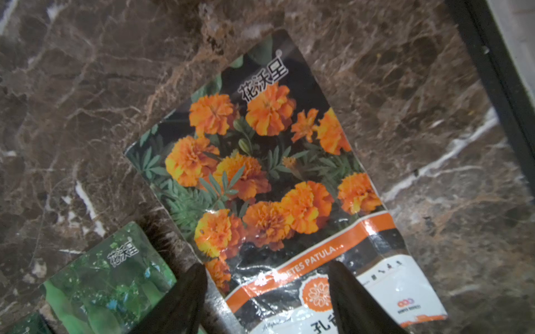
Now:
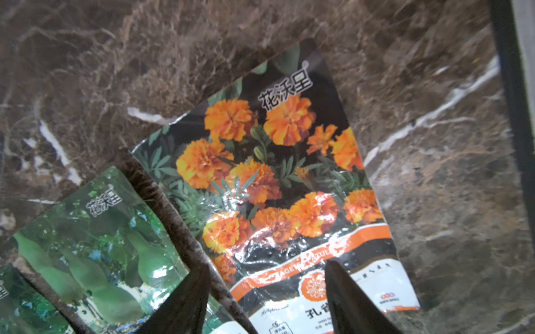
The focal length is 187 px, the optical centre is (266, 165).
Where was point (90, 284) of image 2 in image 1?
[104, 333]
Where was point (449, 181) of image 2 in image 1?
[465, 230]
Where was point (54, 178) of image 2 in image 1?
[82, 230]
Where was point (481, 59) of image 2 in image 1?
[477, 111]
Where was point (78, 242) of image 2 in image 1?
[98, 292]
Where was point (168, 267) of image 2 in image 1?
hidden
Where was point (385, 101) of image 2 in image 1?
[384, 153]
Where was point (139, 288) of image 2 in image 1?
out of view
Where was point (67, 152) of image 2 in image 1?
[95, 208]
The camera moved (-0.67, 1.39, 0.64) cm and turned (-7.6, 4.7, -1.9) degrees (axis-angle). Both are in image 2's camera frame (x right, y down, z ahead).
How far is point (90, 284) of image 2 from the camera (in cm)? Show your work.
Match in image 1: (104, 333)
Lens distortion: small, but non-square pixels can throw off triangulation
Depth ≈ 13.7 cm
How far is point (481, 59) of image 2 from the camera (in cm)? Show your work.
Match in image 1: (477, 111)
Lens distortion: small, but non-square pixels can throw off triangulation
Depth ≈ 9.1 cm
